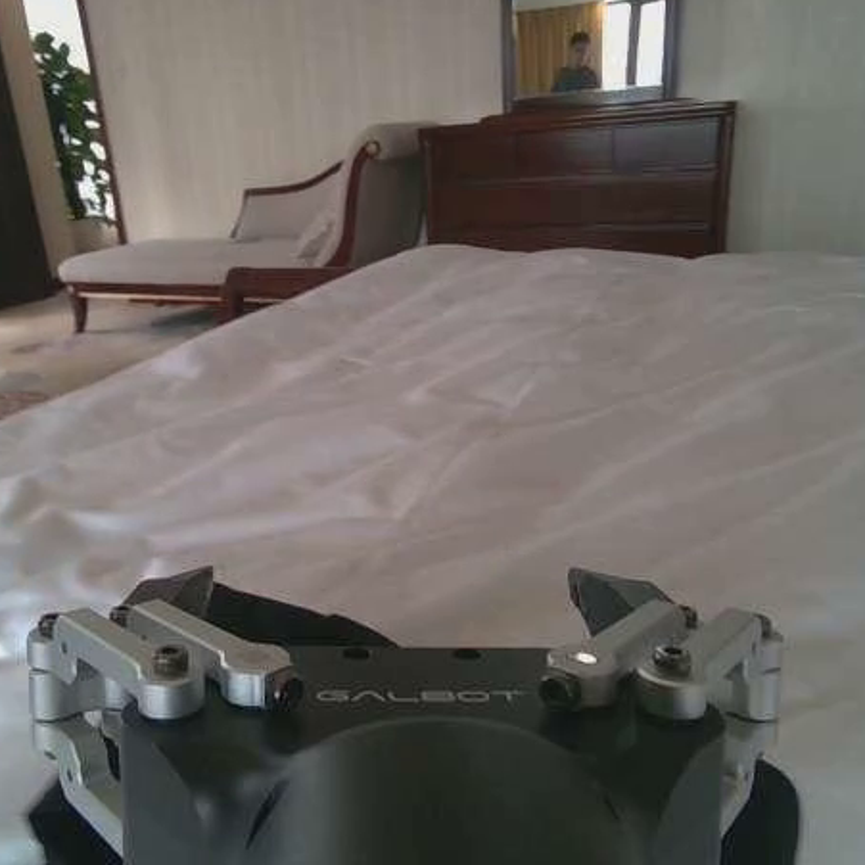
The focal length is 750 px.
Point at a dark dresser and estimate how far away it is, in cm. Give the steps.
Pixel: (628, 179)
Opposite edges: (426, 179), (727, 179)
Apparent size = 727 - 426 = 301 px
True size ≈ 111.7 cm
Depth = focal length * true size / apparent size = 750 * 111.7 / 301 = 278.3 cm
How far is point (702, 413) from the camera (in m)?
0.66
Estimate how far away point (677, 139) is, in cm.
262.9
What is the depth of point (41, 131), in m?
4.81
